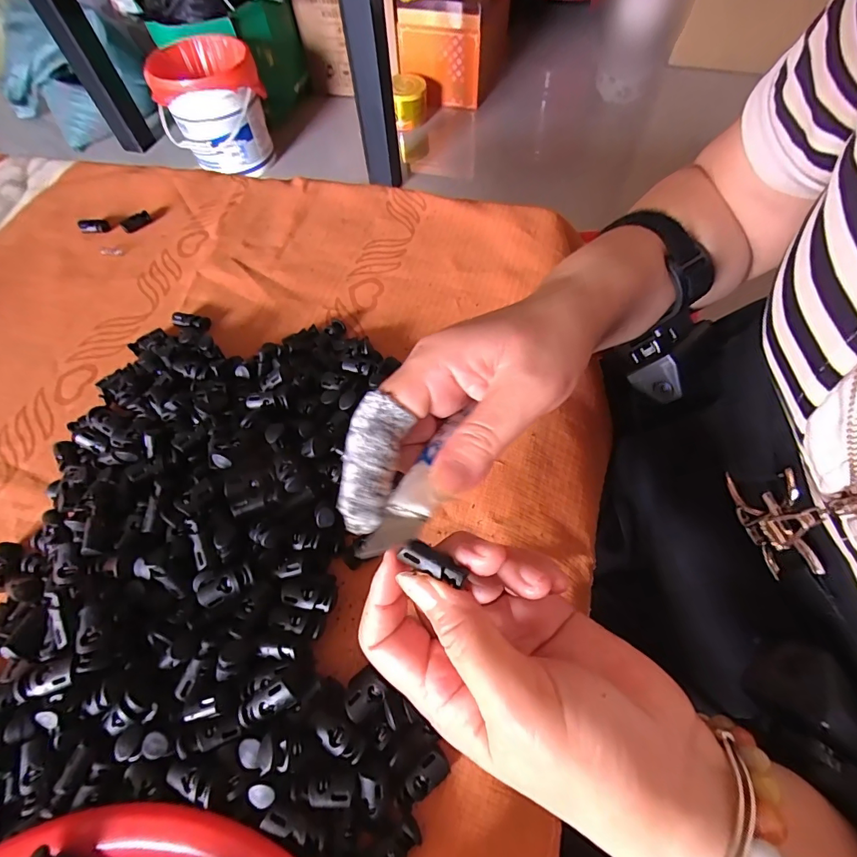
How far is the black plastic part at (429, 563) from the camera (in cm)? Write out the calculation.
Endpoints: (402, 547), (467, 582)
Actual size ≈ 2.8 cm
Size in the image = √((467 − 402)² + (582 − 547)²) = 74 px
Focal length ≈ 430 px
Distance = focal length × actual size / size in the image = 430 × 2.8 / 74 = 16.3 cm
